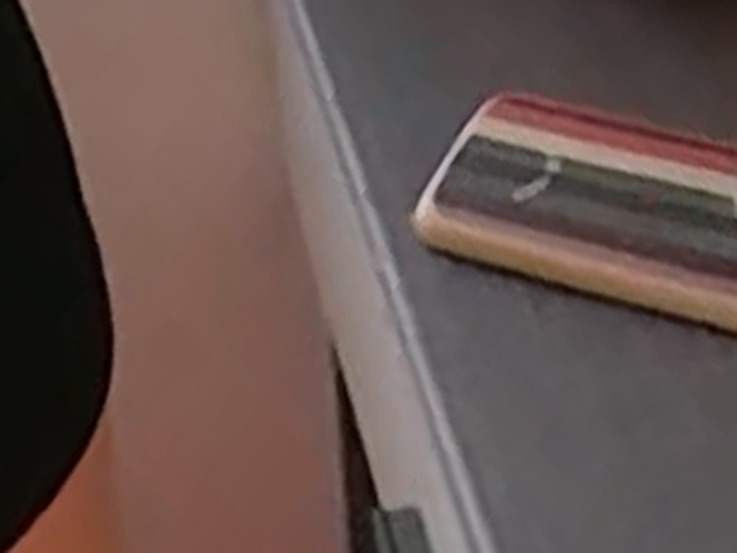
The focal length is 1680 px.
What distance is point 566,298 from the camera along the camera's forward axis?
51.2 cm

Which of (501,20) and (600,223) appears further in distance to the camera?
(501,20)

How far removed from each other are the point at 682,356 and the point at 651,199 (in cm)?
5.2

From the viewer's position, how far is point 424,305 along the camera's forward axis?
1.669 feet

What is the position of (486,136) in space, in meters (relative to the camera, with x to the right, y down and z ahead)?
(0.038, -0.045, 0.536)

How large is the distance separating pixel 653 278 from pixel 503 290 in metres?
0.046

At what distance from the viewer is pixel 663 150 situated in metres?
0.530

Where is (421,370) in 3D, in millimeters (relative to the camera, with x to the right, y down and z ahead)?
(16, 28, 493)

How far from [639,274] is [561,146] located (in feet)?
0.169

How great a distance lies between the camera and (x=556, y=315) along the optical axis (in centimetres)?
51.1

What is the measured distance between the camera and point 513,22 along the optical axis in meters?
0.624

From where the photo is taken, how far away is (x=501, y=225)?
1.705 ft

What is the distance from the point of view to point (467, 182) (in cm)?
52.4

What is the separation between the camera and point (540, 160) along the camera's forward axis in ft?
1.740

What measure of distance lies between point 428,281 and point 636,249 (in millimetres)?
64

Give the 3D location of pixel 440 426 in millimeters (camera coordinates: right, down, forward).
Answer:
(21, 42, 478)

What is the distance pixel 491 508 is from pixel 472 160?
122mm

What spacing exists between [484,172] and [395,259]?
41mm

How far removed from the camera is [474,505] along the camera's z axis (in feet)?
1.510

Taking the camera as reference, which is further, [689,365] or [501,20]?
[501,20]
